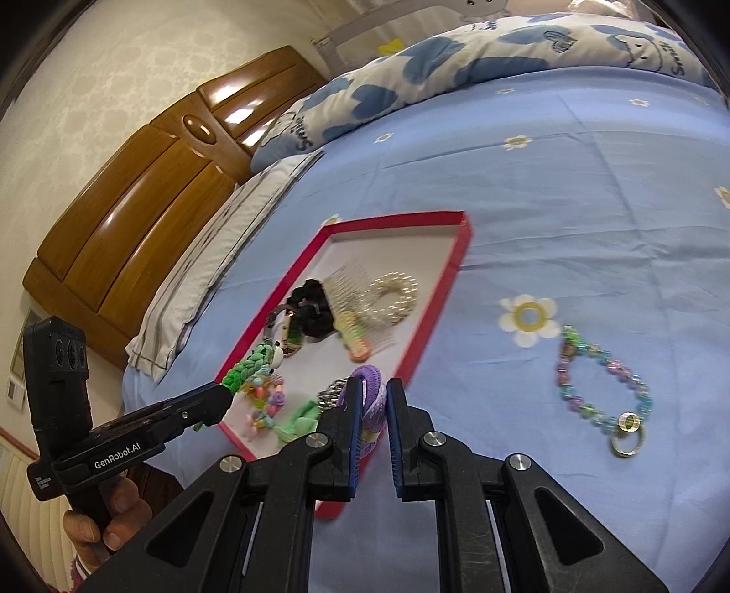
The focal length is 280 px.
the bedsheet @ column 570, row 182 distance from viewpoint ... 225 millimeters
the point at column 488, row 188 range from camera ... 286 millimeters
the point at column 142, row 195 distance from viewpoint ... 667 millimeters
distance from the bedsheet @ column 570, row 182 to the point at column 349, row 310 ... 278 millimeters
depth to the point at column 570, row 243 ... 193 millimeters
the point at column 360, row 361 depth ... 237 millimeters
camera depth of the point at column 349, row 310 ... 259 millimeters
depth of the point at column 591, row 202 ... 198 millimeters
